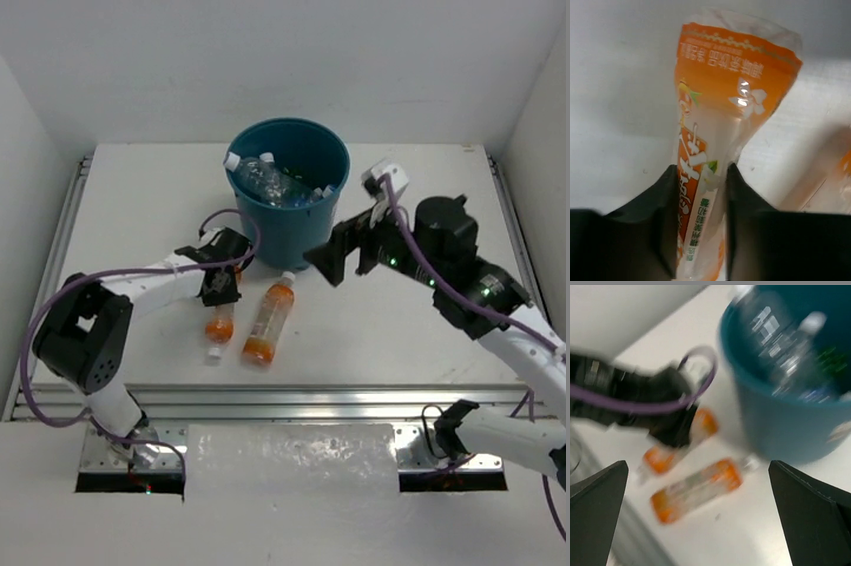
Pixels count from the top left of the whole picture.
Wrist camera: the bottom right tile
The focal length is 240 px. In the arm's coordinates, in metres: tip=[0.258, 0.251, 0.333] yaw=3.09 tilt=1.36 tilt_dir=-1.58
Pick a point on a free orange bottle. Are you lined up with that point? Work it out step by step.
Free orange bottle: pixel (694, 488)
Spot straight below the gripper: (737, 530)
Offset right in the image ≈ -0.072 m
Offset up in the image ≈ 0.074 m
Image right, in the arm's axes = (cos(yaw), sin(yaw)) = (cos(3.09), sin(3.09)) = (-0.999, 0.052)
Image up, in the arm's axes = (-sin(yaw), cos(yaw)) = (-0.052, -0.999)
Move = offset right * image right + offset up * image up = -0.072 * (-0.999, 0.052) + 0.074 * (-0.052, -0.999) = (0.068, -0.078) m
Target = tip + move = (0.258, 0.251) + (0.068, -0.078) = (0.326, 0.173) m
Distance to move = sqrt(0.068^2 + (-0.078)^2) = 0.103 m
Lined up (within 0.02 m)? 0.103 >= 0.02, so no
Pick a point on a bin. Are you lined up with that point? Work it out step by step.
Bin: pixel (795, 422)
Spot straight below the gripper: (737, 530)
Offset right in the image ≈ 0.097 m
Offset up in the image ≈ 0.102 m
Image right, in the arm's axes = (cos(yaw), sin(yaw)) = (cos(3.09), sin(3.09)) = (-0.999, 0.052)
Image up, in the arm's axes = (-sin(yaw), cos(yaw)) = (-0.052, -0.999)
Move = offset right * image right + offset up * image up = 0.097 * (-0.999, 0.052) + 0.102 * (-0.052, -0.999) = (-0.102, -0.097) m
Target = tip + move = (0.258, 0.251) + (-0.102, -0.097) = (0.156, 0.154) m
Distance to move = sqrt((-0.102)^2 + (-0.097)^2) = 0.141 m
Lined up (within 0.02 m)? 0.141 >= 0.02, so no
